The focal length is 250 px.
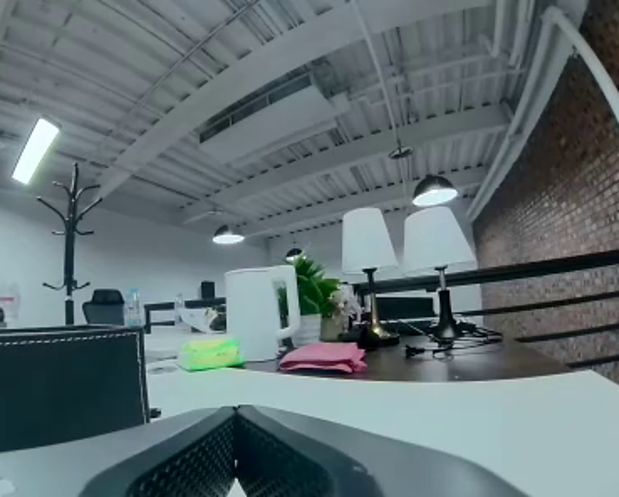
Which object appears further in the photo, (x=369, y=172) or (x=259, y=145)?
(x=369, y=172)

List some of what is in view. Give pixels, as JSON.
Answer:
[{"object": "holder", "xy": [56, 383]}]

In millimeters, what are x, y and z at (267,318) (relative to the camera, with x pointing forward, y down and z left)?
(591, 168, 97)

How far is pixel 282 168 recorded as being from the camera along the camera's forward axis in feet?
13.837

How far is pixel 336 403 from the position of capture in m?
0.288

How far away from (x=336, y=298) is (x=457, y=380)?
1.622 ft

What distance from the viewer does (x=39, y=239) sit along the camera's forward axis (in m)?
2.490

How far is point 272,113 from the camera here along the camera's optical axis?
251.7 cm

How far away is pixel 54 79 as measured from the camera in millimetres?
1533

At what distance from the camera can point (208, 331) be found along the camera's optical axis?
120.6 cm

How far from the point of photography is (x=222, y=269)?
205.57 inches

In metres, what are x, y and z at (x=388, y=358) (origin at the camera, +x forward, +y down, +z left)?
(0.530, 0.230, -0.179)

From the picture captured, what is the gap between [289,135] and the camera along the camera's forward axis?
9.484ft

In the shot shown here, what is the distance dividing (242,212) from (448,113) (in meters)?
4.113

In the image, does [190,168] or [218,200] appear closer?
[190,168]

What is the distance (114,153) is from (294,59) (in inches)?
110.41

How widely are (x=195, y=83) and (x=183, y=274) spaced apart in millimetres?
3421

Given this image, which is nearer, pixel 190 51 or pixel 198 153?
pixel 190 51
